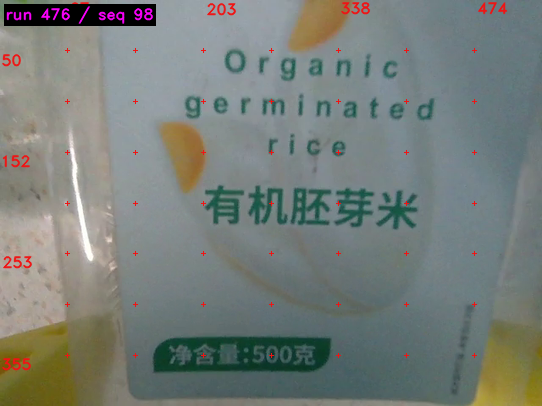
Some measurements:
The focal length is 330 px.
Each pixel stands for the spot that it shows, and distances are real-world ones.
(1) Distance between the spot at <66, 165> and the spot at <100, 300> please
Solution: 0.05m.
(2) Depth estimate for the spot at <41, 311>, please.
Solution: 0.11m.
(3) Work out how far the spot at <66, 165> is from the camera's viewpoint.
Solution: 0.10m.
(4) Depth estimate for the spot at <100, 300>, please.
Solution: 0.11m.
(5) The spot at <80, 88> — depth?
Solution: 0.09m.
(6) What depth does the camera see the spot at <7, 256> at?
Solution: 0.11m.
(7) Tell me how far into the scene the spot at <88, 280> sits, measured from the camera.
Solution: 0.11m.
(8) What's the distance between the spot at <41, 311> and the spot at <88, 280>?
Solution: 0.02m.
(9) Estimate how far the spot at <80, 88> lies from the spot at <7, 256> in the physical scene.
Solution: 0.06m.
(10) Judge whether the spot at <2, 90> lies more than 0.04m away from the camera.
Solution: Yes.
